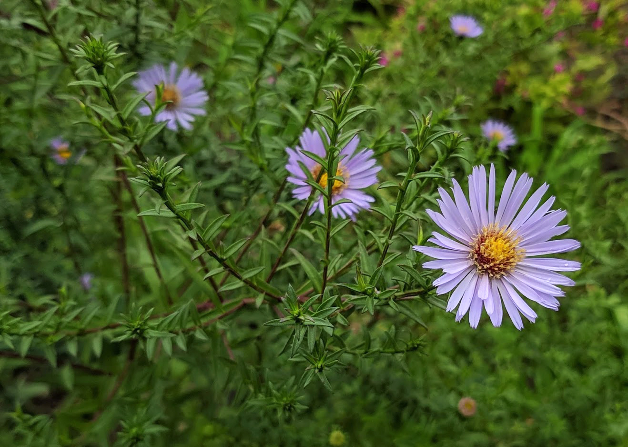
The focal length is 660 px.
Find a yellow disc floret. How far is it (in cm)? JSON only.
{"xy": [495, 250], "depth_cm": 15.4}
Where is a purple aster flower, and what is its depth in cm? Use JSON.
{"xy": [499, 249], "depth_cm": 15.4}
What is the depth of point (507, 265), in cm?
15.7
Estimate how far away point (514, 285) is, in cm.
15.3
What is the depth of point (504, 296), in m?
0.153
